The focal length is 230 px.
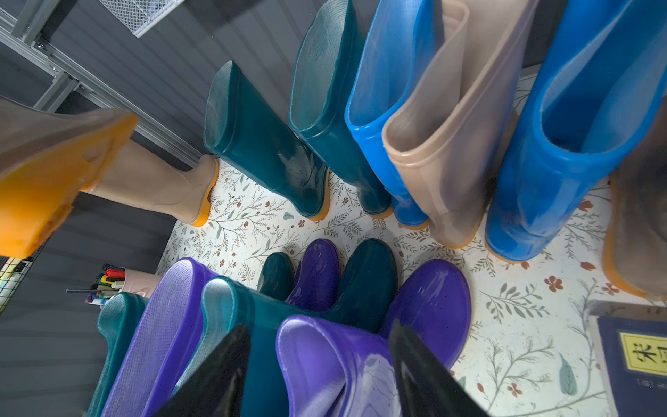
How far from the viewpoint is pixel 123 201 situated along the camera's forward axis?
1.697 feet

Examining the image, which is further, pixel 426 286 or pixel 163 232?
pixel 163 232

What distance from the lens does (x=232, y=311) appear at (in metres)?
0.15

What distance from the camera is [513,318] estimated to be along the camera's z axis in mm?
288

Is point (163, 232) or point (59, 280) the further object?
point (163, 232)

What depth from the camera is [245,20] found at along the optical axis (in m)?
0.44

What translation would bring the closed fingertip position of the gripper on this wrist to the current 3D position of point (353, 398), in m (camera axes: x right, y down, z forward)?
(0.014, 0.036, 0.017)

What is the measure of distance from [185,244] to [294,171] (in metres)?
0.48

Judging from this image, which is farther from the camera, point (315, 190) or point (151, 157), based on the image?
point (151, 157)

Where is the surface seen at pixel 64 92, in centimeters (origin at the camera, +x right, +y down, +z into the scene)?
(-65.2, -26.3, 58.6)

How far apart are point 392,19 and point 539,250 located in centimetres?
27.8

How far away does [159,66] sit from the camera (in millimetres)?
562

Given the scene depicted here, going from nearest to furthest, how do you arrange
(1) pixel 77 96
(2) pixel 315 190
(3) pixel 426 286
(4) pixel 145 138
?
(3) pixel 426 286, (2) pixel 315 190, (1) pixel 77 96, (4) pixel 145 138

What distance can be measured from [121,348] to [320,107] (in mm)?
260

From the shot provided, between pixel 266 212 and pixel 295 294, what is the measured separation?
0.866ft

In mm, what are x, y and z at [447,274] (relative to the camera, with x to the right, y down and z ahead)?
(164, 86, 307)

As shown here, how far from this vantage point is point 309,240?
1.586 feet

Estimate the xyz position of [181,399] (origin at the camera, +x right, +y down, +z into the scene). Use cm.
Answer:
(-3.6, 4.7, 6.0)

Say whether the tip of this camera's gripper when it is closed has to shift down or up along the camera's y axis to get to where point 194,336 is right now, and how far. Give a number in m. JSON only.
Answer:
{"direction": "down", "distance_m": 0.044}

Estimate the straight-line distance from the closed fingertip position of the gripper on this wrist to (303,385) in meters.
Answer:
0.05

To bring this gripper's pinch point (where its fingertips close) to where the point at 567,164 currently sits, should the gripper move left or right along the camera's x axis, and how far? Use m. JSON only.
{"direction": "right", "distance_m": 0.108}

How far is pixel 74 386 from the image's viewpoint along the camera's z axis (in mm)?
586

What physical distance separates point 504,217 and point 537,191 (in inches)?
5.11

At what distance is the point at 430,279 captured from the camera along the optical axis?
31.2cm

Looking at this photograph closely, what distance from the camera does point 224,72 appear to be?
0.32 meters

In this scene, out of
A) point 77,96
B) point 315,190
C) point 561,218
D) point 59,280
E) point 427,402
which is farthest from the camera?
point 77,96

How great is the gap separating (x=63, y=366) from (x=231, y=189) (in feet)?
1.84
